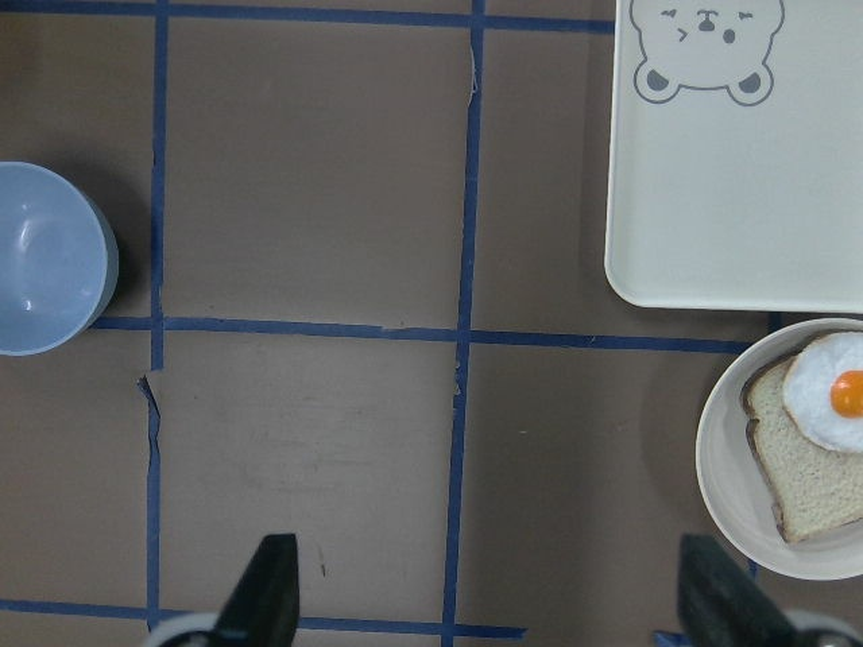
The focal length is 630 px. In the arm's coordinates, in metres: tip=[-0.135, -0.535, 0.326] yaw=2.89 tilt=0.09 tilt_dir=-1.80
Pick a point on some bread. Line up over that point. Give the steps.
Bread: pixel (816, 484)
Where the gripper would land: (455, 388)
Gap right in the picture ≈ 0.272 m
Gap up in the picture ≈ -0.078 m
Picture right, in the arm's axes = (cos(yaw), sin(yaw)) = (cos(2.89), sin(2.89)) = (-0.969, 0.249)
Picture up, in the arm's axes = (-sin(yaw), cos(yaw)) = (-0.249, -0.969)
Move = gap right * picture right + gap up * picture up = 0.272 * (-0.969, 0.249) + (-0.078) * (-0.249, -0.969) = (-0.244, 0.143) m
Target = tip + move = (-0.135, -0.535) + (-0.244, 0.143) = (-0.379, -0.392) m
Length of the move = sqrt((-0.244)^2 + 0.143^2) = 0.283 m
Already lined up (within 0.02 m)? 0.283 >= 0.02, so no
